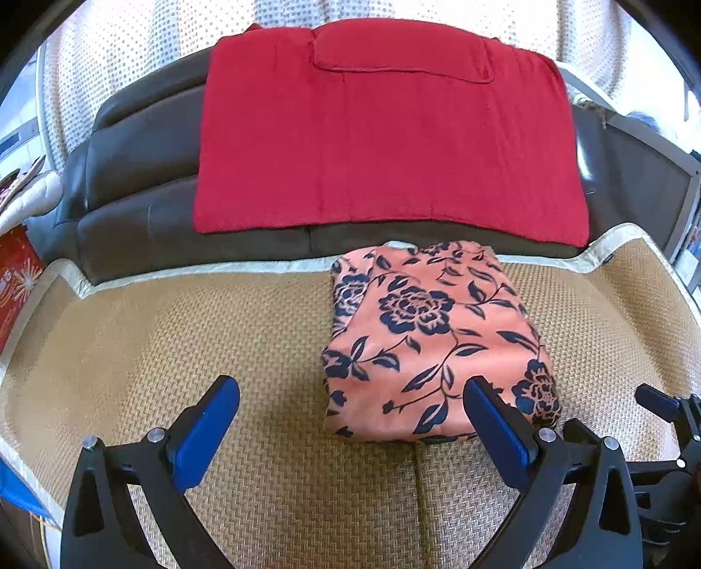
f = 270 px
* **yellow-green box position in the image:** not in the image
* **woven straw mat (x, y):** <175, 350>
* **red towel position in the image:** <386, 131>
